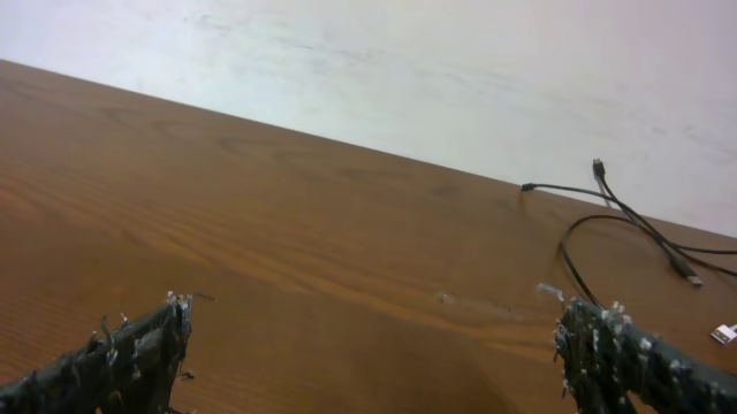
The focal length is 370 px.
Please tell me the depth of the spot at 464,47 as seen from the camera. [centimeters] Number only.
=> 52.7
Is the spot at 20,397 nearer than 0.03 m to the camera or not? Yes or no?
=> no
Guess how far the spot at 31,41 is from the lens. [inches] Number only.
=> 27.0
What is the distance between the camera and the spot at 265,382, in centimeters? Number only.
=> 25.5
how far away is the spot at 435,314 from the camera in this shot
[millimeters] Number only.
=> 333
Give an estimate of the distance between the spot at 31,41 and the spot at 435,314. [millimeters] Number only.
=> 864
